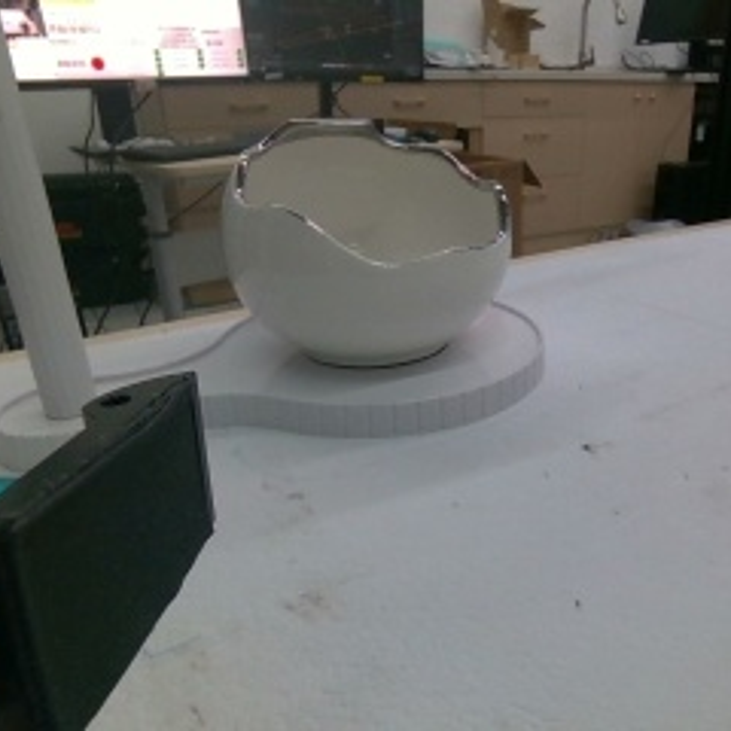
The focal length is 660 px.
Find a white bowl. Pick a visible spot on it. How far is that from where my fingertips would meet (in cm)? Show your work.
Where the fingertips would meet: at (513, 409), depth ≈ 11.4 cm
White bowl: at (363, 223), depth ≈ 35.6 cm
Ahead = object depth - fingertip depth = 35.6 - 11.4 = 24.2 cm
Right of the fingertips ≈ -6.0 cm
Down from the fingertips ≈ -8.4 cm
Distance = √(ahead² + right² + down²) = √(24.2² + (-6.0)² + (-8.4)²) = 26.3 cm
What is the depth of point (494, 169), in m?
2.249
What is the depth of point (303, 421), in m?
0.279
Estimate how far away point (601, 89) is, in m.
2.973
